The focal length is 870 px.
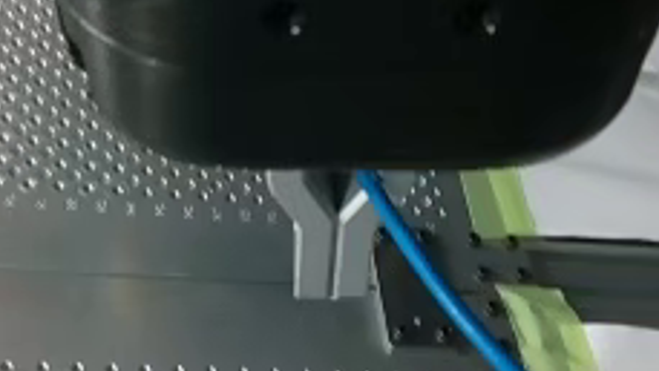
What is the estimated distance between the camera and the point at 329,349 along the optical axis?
558 mm

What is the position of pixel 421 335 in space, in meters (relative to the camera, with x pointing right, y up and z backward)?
(0.061, -0.099, -0.577)

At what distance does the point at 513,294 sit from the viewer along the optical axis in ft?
2.046

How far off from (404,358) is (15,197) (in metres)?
0.279

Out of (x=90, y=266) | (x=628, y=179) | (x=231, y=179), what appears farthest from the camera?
(x=628, y=179)

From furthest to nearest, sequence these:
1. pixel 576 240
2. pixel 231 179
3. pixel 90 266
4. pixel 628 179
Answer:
pixel 628 179 > pixel 576 240 > pixel 231 179 > pixel 90 266

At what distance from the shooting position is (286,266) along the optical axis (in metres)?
0.594

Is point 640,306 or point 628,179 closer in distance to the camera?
point 640,306

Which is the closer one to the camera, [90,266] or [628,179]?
[90,266]

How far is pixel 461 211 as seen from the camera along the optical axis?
26.32 inches

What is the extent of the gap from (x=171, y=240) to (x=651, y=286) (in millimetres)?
361

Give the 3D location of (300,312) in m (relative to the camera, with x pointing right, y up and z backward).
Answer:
(-0.019, -0.083, -0.572)

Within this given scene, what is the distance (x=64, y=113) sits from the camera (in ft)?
2.082

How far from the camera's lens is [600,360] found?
1.991ft

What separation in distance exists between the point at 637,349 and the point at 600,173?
168mm

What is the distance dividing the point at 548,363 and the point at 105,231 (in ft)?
1.015

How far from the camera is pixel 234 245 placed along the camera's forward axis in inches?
23.38

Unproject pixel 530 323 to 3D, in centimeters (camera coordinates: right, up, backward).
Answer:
(13.8, -9.5, -61.0)

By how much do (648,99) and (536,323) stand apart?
1.025ft

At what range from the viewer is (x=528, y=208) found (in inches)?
27.07

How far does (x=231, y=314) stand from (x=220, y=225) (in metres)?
0.073

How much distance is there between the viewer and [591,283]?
2.162ft
